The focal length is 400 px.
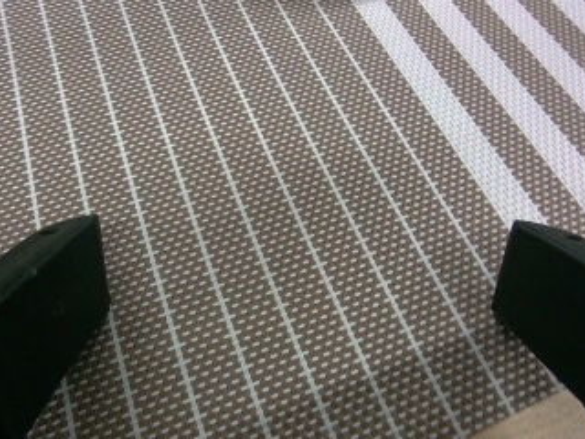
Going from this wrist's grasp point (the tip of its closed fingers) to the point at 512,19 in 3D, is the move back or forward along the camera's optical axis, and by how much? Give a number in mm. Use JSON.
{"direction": "forward", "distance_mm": 29}

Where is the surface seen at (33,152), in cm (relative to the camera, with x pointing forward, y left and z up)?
(10.7, 7.3, 1.9)

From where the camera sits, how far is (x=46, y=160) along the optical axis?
0.348ft

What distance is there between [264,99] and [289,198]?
3.4 centimetres

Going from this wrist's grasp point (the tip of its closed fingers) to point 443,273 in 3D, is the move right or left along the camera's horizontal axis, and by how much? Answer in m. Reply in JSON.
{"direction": "right", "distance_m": 0.036}

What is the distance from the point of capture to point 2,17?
127mm

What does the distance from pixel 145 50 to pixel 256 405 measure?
0.363ft

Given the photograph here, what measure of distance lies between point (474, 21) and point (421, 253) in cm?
9.1

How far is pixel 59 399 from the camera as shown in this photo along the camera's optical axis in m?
0.082

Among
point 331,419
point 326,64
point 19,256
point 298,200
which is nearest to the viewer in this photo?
point 19,256

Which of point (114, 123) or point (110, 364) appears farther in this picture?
point (114, 123)

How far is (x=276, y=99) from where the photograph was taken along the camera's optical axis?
0.396ft

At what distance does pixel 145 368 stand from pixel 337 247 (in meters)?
0.054

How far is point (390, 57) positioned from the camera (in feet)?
0.431

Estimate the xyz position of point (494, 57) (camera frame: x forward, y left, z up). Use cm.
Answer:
(13.4, -6.6, 5.3)

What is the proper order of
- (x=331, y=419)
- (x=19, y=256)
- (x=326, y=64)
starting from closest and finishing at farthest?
(x=19, y=256) < (x=331, y=419) < (x=326, y=64)

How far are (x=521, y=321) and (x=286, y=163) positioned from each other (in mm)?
66

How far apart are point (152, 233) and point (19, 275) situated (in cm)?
4.2

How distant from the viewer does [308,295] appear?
96 mm

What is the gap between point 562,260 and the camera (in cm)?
7.1

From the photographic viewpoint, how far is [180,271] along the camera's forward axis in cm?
9.6

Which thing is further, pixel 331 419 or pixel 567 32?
pixel 567 32

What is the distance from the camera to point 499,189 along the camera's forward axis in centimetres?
11.3

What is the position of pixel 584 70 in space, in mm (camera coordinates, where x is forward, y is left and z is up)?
(135, -94, 48)

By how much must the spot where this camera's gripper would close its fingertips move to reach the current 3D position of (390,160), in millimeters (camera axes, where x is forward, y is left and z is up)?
(1, -26, 24)

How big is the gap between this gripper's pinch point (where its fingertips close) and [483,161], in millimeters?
58

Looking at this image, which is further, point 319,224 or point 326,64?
point 326,64
